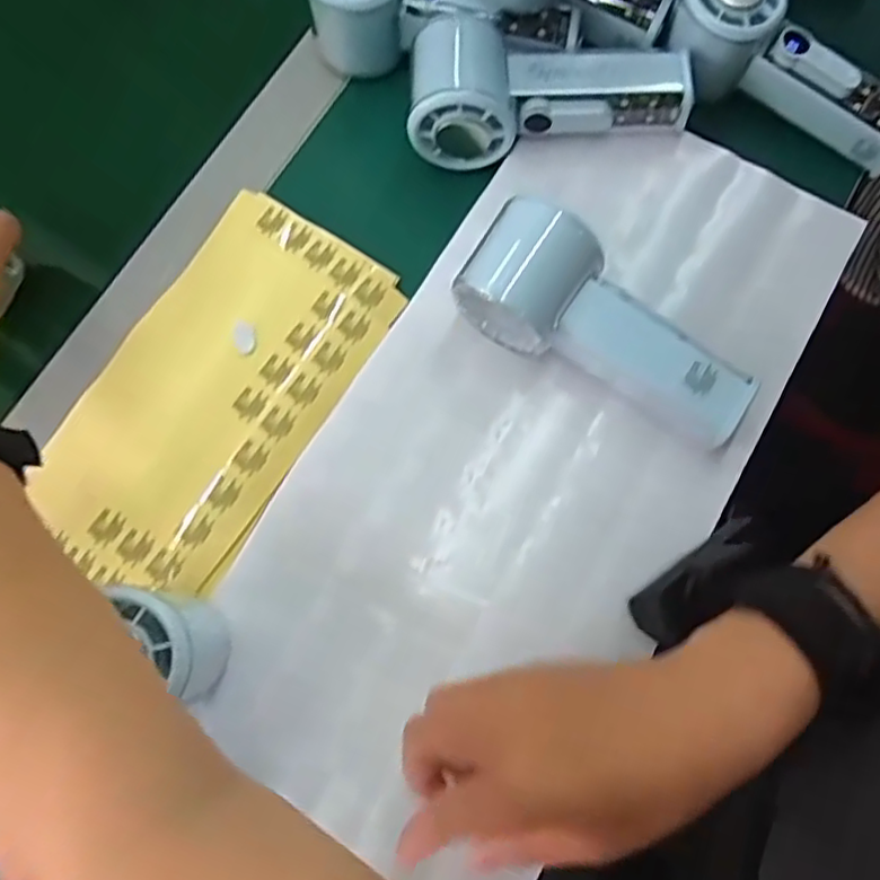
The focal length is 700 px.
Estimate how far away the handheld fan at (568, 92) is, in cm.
39.3
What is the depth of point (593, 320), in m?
0.33
